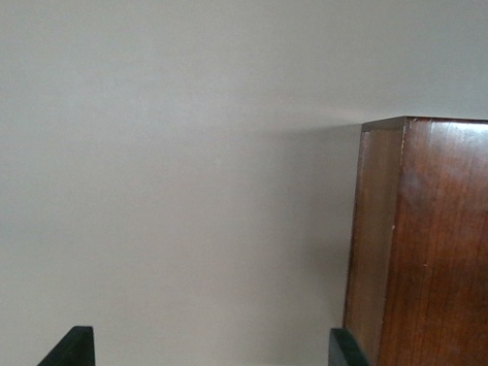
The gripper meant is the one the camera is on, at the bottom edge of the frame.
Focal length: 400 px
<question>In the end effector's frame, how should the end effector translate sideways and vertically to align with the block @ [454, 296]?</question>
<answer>Go 0.238 metres right and 0.062 metres down.</answer>
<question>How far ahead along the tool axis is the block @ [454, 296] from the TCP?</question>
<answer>Close to 0.247 metres.</answer>
